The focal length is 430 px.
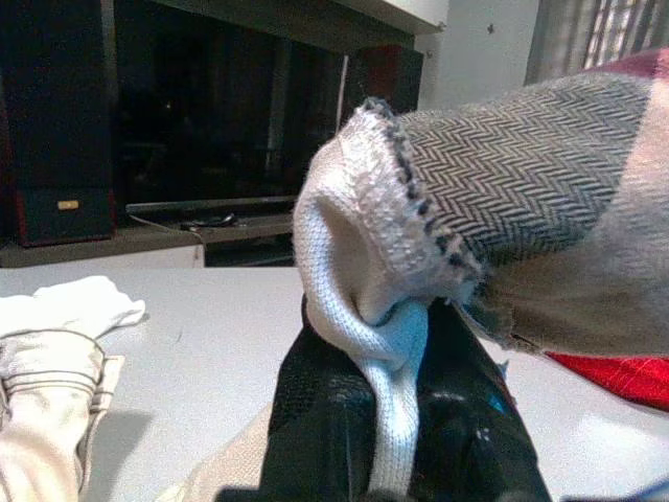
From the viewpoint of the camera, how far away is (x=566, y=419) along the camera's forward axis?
412 mm

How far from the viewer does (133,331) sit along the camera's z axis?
54.2 cm

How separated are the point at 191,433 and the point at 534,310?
36.2cm

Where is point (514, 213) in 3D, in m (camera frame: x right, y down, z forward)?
(0.023, -0.005, 0.058)

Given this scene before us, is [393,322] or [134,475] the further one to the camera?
[134,475]

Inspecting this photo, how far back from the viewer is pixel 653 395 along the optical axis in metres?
0.437

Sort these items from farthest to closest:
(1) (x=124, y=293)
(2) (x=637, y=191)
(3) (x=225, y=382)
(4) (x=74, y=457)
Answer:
(1) (x=124, y=293)
(3) (x=225, y=382)
(4) (x=74, y=457)
(2) (x=637, y=191)

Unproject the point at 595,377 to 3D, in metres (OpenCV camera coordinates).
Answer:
(0.283, 0.140, 0.481)

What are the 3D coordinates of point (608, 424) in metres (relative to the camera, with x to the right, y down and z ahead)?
(0.253, 0.164, 0.408)

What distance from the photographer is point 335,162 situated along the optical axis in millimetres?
60

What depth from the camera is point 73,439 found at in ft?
0.830

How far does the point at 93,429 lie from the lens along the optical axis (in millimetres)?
267

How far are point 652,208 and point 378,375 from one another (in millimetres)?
42

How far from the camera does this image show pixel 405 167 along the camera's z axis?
0.057m

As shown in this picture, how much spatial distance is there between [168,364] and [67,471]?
0.739 ft

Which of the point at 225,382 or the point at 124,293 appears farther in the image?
the point at 124,293

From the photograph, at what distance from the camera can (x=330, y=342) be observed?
6.2cm

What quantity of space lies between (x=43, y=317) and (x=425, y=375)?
1.877 ft

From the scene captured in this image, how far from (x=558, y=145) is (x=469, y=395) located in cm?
3.8

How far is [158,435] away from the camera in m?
0.354

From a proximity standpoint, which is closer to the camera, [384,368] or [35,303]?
[384,368]

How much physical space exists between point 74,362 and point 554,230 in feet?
0.994

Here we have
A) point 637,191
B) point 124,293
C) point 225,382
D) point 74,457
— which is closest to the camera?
point 637,191
